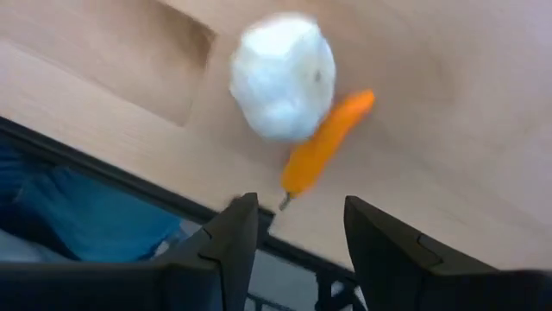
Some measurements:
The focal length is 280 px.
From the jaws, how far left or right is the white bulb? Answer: 0.9 centimetres to the left
